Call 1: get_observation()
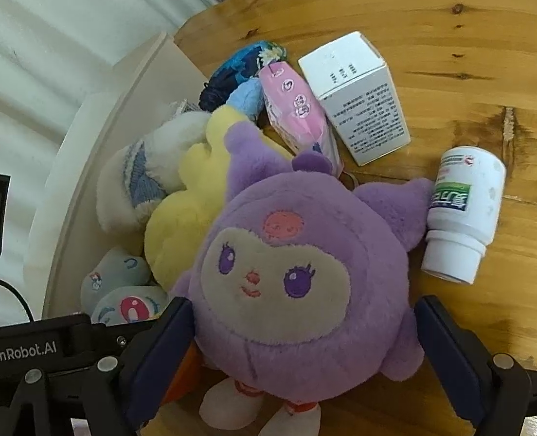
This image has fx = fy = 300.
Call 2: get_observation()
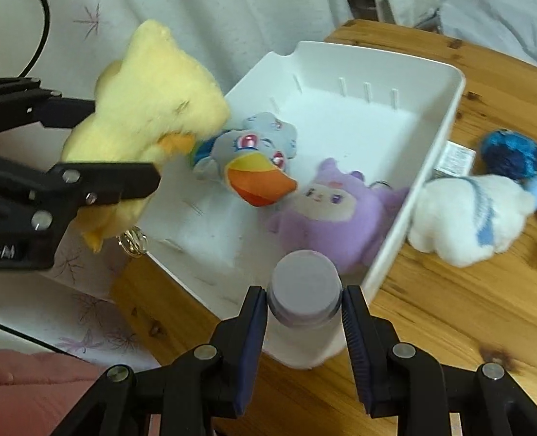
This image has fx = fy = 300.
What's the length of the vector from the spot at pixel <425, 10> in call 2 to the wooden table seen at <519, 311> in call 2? 0.718m.
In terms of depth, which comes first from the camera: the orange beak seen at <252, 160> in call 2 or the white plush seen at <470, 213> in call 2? The white plush.
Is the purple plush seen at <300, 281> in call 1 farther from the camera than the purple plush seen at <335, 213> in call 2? No.
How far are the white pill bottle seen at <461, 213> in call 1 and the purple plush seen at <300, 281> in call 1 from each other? 0.066m.
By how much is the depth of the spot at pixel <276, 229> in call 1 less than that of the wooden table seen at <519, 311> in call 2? 0.088m.
